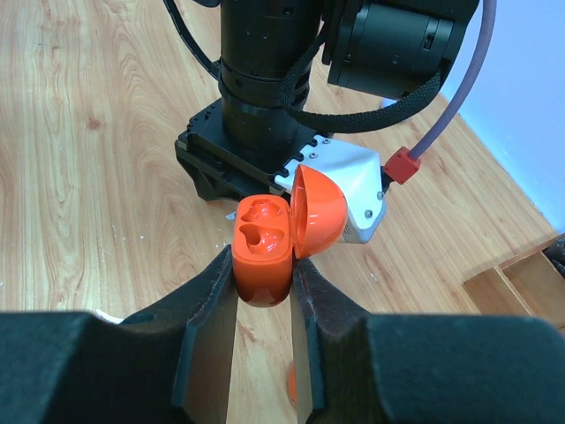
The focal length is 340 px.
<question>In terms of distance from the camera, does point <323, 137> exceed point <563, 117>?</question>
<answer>No</answer>
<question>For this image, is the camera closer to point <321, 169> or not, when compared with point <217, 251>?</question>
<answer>Yes</answer>
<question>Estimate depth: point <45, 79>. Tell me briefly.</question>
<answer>The range from the camera to point <45, 79> is 14.5 inches.</answer>
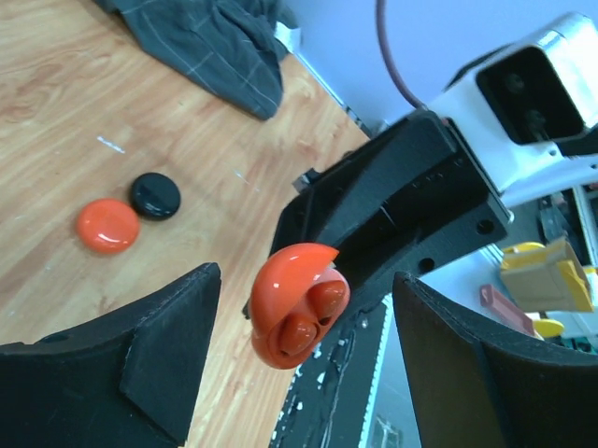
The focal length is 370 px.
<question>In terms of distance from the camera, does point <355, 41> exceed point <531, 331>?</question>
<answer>No</answer>
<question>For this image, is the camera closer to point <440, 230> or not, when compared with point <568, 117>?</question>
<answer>No</answer>
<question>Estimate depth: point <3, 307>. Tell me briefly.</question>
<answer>The range from the camera to point <3, 307> is 10.2 inches.</answer>
